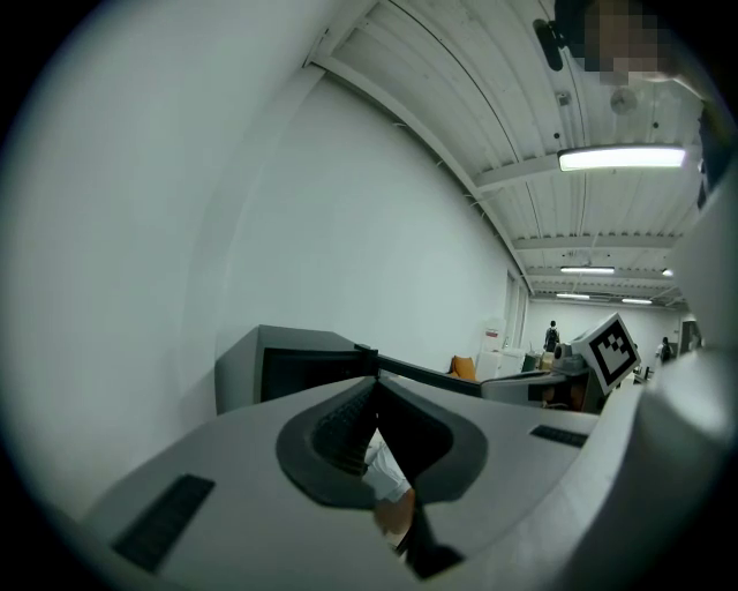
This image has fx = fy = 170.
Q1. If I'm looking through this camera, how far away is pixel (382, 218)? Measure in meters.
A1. 1.087 meters

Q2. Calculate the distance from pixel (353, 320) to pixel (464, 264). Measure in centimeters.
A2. 146.3 centimeters

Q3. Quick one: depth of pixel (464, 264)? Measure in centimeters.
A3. 180.3 centimeters

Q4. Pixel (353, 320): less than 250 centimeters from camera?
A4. Yep

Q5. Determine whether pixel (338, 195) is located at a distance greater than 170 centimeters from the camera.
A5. Nope

